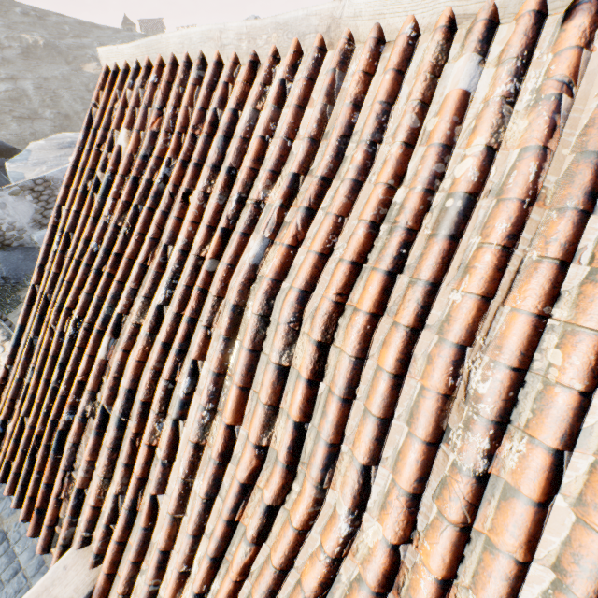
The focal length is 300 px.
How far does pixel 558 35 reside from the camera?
1.27m

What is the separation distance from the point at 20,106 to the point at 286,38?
52.3 meters

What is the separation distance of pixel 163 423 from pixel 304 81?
7.84ft

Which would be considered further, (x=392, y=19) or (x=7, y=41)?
(x=7, y=41)

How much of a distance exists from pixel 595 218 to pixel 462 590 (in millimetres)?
1534

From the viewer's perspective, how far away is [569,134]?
1.22 m

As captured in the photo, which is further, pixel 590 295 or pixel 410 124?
pixel 410 124

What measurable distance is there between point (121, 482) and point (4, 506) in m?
5.82

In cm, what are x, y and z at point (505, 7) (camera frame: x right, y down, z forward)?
(95, -134, 138)

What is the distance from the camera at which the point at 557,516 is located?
1069 mm

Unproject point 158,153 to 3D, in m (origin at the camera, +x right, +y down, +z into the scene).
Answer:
(-1.15, -1.19, 2.45)

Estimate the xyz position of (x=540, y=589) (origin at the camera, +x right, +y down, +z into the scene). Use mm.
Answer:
(850, 1021, 1053)

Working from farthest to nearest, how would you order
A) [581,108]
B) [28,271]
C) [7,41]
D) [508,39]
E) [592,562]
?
[7,41] → [28,271] → [508,39] → [581,108] → [592,562]

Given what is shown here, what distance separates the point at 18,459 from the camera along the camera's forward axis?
107 inches

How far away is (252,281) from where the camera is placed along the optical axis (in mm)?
1845

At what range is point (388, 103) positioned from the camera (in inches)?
62.2

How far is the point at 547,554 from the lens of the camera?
1.06 metres

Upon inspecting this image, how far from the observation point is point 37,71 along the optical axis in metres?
44.0

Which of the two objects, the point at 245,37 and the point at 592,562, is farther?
the point at 245,37

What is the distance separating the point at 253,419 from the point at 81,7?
113369mm

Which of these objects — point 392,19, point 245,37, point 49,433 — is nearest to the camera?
point 392,19

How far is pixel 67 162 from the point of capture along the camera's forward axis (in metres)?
16.1

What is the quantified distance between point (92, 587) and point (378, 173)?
3224mm
